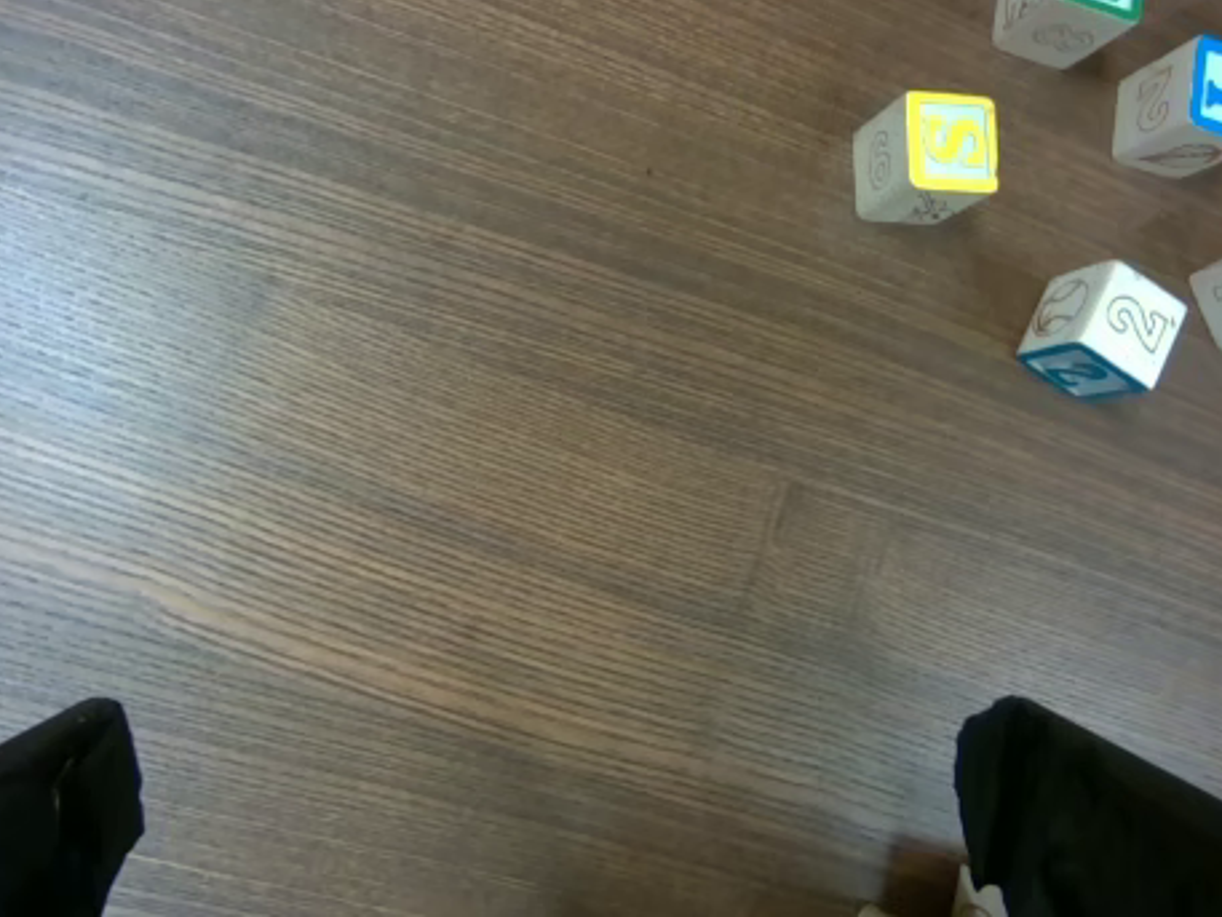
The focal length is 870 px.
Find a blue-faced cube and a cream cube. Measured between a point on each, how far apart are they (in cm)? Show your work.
Blue-faced cube: pixel (1193, 113), depth ≈ 27.2 cm
Cream cube: pixel (1105, 324), depth ≈ 26.0 cm
Offset across the image ≈ 7.7 cm
Depth offset = 27.2 - 26.0 = 1.2 cm
Straight-line distance = sqrt(offset across the image^2 + depth offset^2) = sqrt(7.7^2 + 1.2^2) = 7.8 cm
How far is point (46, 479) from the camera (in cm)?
22.9
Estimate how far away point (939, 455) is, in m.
0.28
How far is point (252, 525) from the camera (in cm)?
23.8
